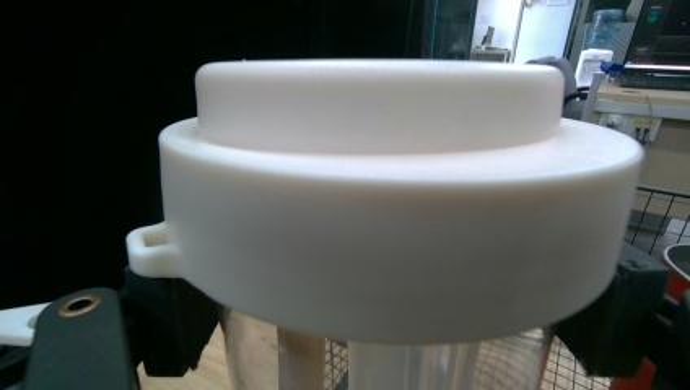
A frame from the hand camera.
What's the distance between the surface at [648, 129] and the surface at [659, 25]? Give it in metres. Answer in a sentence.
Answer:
Going straight from the surface at [648, 129] to the surface at [659, 25] covers 0.55 metres.
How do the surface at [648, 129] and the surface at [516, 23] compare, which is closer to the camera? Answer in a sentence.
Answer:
Depth-wise, of the surface at [648, 129] and the surface at [516, 23], the nearer is the surface at [648, 129].
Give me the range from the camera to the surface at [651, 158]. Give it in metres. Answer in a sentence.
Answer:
The camera is separated from the surface at [651, 158] by 1.26 metres.
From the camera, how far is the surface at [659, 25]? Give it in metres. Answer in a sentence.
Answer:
The surface at [659, 25] has a depth from the camera of 1.44 metres.
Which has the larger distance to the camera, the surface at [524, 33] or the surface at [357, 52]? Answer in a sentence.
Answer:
Seen from the camera, of the surface at [524, 33] and the surface at [357, 52] the further one is the surface at [524, 33].
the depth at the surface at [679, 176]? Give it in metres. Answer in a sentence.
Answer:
From where the picture was taken, the surface at [679, 176] is about 1.24 metres away.
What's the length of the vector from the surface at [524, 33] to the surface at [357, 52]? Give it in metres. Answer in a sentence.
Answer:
Measured point to point, the surface at [524, 33] and the surface at [357, 52] are 3.95 metres apart.
